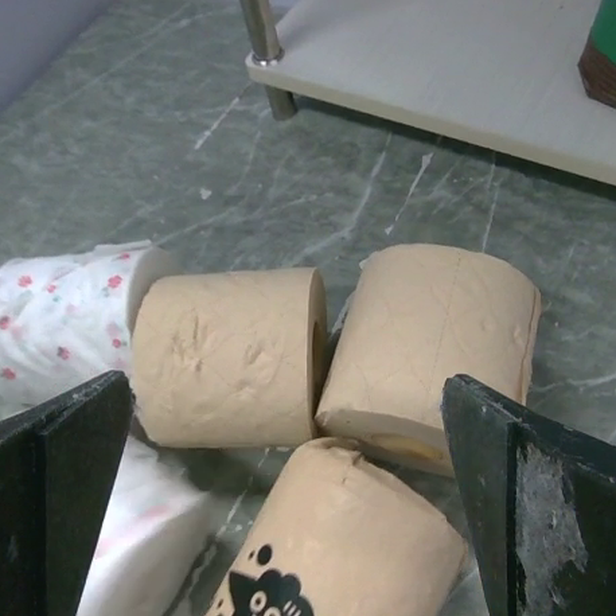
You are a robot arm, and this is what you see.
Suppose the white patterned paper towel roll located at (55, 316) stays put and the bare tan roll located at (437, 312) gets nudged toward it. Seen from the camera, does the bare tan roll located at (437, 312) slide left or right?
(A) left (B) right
A
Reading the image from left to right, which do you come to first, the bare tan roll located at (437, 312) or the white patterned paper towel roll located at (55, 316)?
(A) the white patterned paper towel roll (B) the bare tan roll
A
